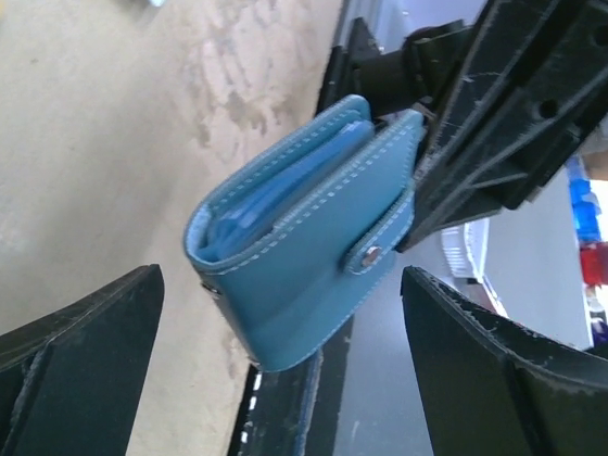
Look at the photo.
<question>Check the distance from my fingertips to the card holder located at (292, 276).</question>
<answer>About 1.1 centimetres.</answer>
